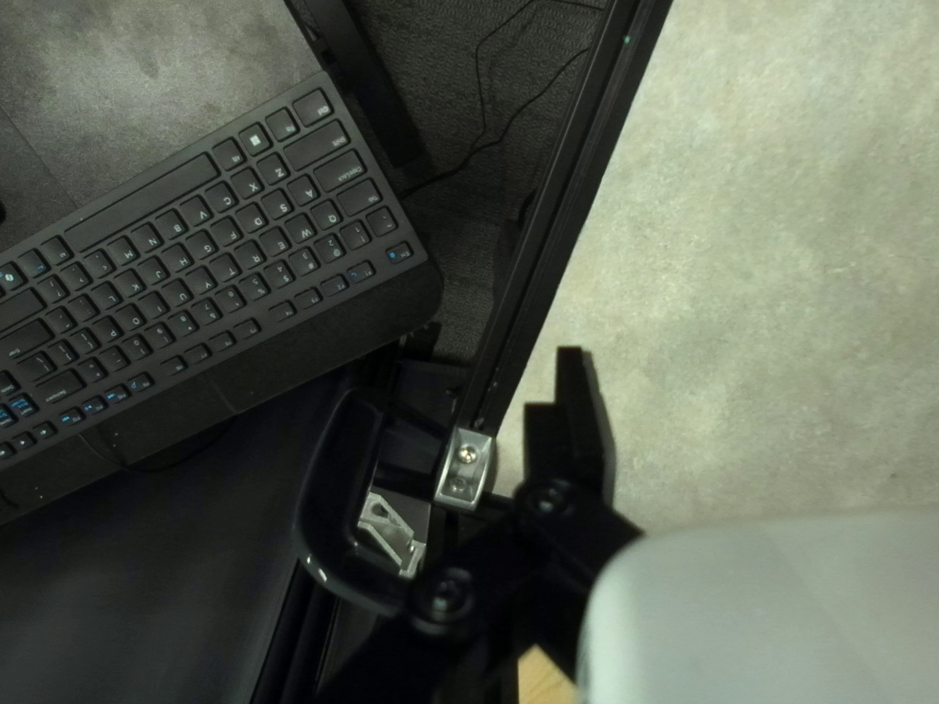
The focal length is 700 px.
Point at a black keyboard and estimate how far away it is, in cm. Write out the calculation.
Pixel: (254, 231)
Opposite edges: (71, 214), (167, 388)
Span in pixels = sqrt((167 - 71)^2 + (388 - 214)^2) = 199 px
Actual span ≈ 12.6 cm
Depth = focal length * actual span / span in pixels = 700 * 12.6 / 199 = 44.3 cm
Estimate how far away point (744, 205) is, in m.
0.276
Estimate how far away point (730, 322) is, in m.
0.298
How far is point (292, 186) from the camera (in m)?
0.429
